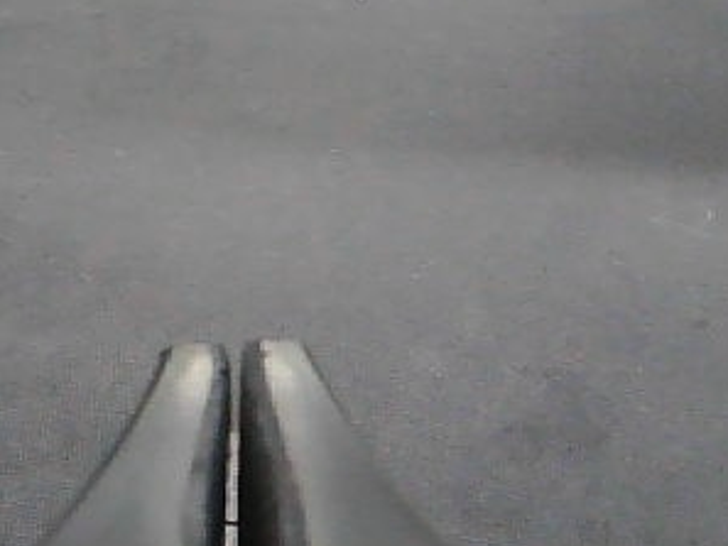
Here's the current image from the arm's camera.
From the viewpoint of this photo, the point at 552,35 is 873 millimeters away.
The distance between the lens and the point at 25,407 is 531 millimeters.
In camera coordinates, the point at 655,532 has a depth of 486 millimeters.
The point at 503,383 sits 553 millimeters from the camera.
The range from the camera to the point at 381,238 is 648 millimeters.
Relative to the camera, the point at 454,148 sits at a depth of 733 millimeters.
